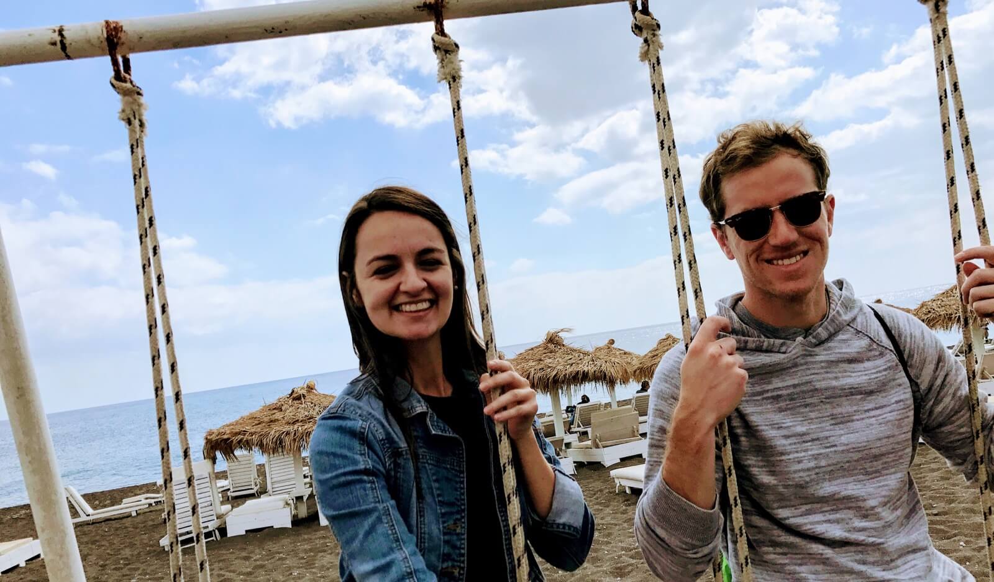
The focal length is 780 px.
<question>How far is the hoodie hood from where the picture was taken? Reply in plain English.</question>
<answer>Around 1.018 metres.</answer>
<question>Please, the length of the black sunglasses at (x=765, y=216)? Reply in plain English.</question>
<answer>0.139 metres, roughly.</answer>
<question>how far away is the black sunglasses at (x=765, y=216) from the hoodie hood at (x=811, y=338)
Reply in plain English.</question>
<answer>roughly 0.183 metres</answer>
